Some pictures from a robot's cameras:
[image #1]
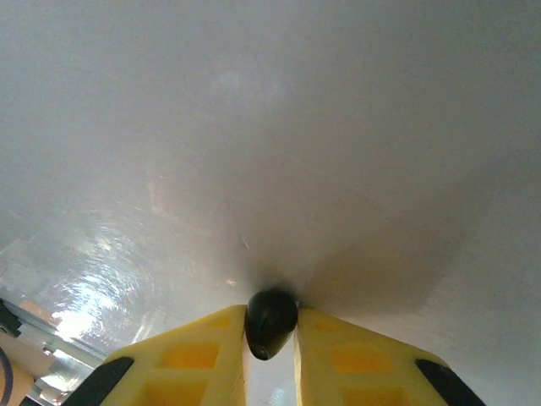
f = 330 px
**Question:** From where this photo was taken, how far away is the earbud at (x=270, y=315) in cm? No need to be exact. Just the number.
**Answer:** 8

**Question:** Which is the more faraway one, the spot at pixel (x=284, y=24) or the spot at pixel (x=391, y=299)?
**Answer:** spot at pixel (x=391, y=299)

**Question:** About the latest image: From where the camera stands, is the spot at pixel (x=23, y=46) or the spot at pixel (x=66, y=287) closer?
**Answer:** spot at pixel (x=23, y=46)

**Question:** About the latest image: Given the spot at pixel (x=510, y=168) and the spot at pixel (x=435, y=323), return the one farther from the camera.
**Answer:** spot at pixel (x=435, y=323)

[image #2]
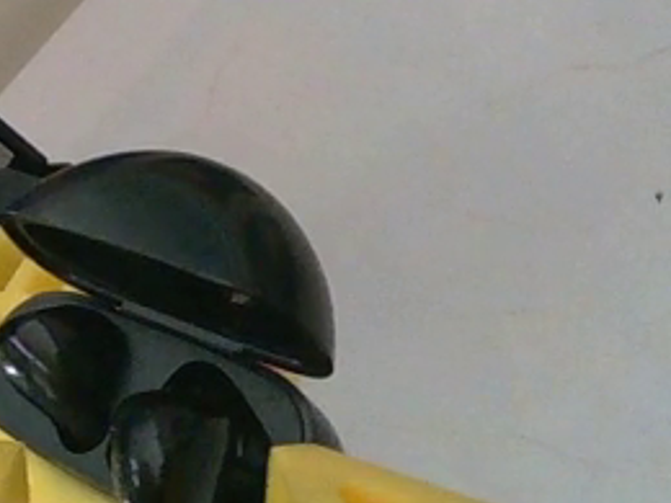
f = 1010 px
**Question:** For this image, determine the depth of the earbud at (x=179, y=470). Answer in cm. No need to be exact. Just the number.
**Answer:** 11

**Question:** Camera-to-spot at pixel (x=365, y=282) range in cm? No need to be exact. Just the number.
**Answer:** 44

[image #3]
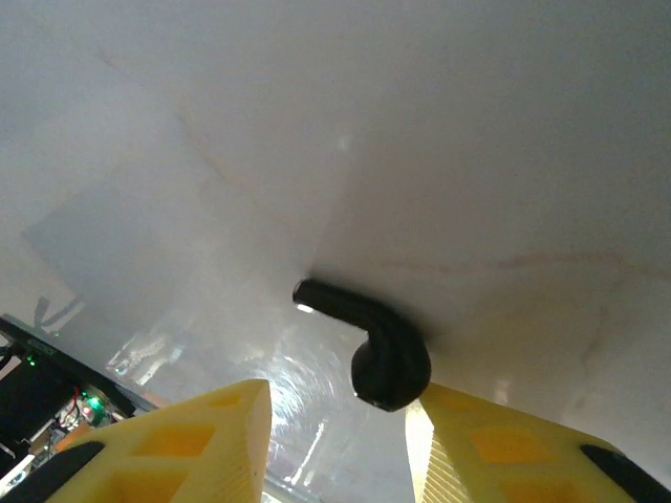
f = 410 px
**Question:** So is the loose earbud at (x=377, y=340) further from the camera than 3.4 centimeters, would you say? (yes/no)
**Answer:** Yes.

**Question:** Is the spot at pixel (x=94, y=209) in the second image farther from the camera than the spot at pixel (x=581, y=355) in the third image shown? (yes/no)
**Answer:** Yes.

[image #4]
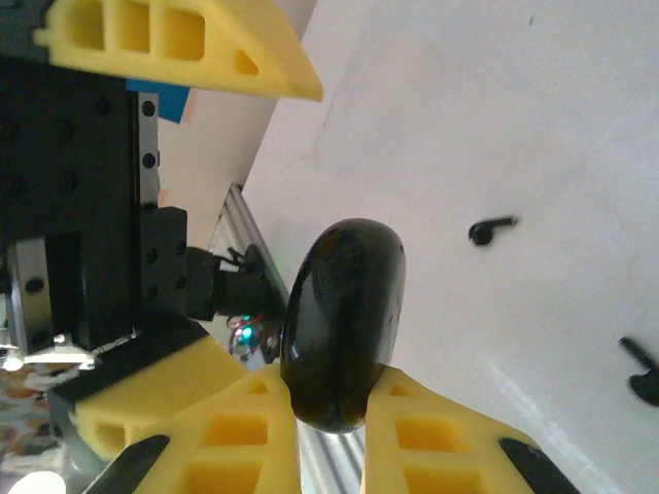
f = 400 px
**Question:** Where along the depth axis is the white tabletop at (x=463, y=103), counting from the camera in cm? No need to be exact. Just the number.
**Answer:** 32

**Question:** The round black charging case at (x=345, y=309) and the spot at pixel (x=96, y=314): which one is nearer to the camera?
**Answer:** round black charging case at (x=345, y=309)

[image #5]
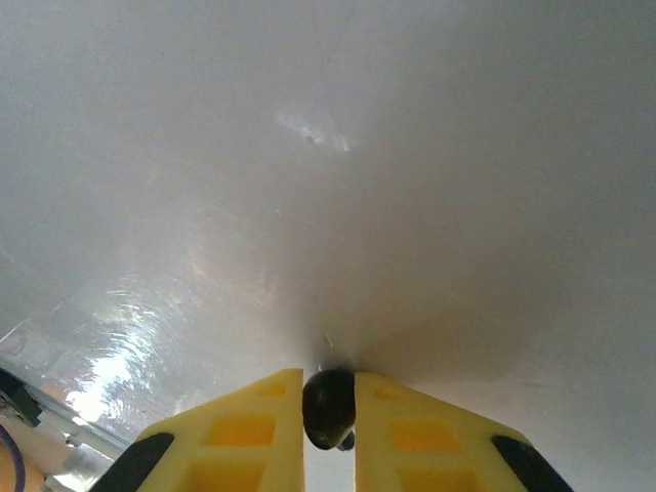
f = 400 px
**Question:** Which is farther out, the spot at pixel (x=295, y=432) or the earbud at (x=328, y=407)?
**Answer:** earbud at (x=328, y=407)

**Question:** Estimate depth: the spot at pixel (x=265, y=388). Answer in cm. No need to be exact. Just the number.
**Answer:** 8

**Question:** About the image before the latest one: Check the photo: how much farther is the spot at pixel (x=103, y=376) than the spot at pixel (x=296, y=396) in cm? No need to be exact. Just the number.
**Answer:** 6

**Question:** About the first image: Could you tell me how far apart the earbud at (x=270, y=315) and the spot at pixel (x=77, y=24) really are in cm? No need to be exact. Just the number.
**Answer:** 7

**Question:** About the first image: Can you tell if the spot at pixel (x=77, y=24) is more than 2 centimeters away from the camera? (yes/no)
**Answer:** Yes.

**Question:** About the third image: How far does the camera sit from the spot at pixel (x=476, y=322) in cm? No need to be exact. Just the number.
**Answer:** 7

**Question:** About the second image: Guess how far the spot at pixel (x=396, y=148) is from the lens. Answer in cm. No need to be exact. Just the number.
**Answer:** 46

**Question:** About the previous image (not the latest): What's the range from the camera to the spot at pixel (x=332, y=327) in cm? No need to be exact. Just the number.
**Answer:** 7

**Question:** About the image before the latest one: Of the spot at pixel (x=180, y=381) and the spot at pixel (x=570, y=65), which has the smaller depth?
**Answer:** spot at pixel (x=180, y=381)

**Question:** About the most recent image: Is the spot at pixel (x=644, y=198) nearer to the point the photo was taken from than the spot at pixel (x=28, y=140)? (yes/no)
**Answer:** Yes.

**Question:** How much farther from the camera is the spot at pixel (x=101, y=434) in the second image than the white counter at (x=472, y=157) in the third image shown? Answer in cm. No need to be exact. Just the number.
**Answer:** 7

